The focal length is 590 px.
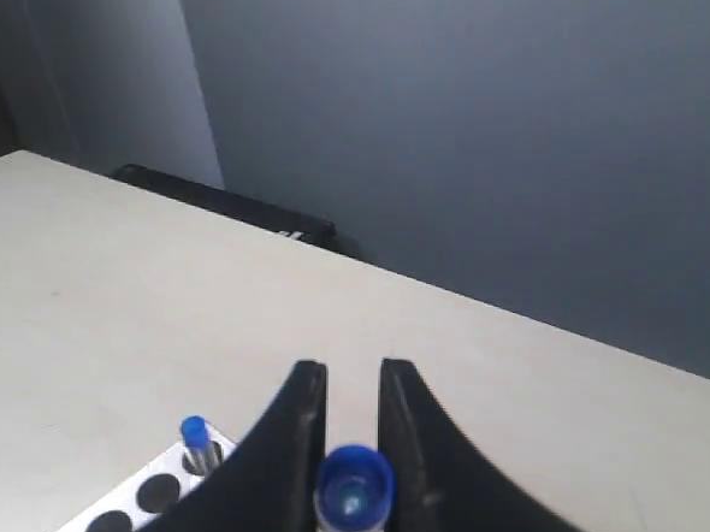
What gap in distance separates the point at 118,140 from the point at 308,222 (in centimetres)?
62.3

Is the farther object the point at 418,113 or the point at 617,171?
the point at 418,113

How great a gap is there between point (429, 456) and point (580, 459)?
1.177 ft

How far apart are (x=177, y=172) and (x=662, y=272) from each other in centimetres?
100.1

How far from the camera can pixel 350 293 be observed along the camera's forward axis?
0.565 meters

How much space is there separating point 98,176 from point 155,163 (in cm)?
55.5

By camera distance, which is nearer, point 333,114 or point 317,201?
point 333,114

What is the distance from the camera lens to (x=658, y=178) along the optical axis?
0.667 meters

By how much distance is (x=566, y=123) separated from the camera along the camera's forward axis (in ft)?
2.305

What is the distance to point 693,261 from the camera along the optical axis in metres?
0.687

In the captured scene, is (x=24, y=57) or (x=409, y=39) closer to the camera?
(x=409, y=39)

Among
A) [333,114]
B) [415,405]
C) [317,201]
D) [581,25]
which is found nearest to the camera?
[415,405]

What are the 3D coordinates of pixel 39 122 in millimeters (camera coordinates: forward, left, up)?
(1649, 875, 399)

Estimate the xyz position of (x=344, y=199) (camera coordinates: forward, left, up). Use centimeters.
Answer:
(101.6, 1.8, 11.5)

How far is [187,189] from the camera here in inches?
48.96

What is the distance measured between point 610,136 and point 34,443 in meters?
0.638

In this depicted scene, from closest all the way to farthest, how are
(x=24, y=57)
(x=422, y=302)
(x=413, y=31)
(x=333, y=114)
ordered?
(x=422, y=302) < (x=413, y=31) < (x=333, y=114) < (x=24, y=57)

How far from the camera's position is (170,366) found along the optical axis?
492mm

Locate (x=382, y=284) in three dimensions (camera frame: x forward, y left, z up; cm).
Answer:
(57.3, -2.6, -1.8)

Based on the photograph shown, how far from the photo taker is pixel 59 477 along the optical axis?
405mm

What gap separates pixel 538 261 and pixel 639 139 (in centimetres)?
22.1

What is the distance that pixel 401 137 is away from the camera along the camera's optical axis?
0.870m

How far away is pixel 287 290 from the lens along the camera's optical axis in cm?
57.4
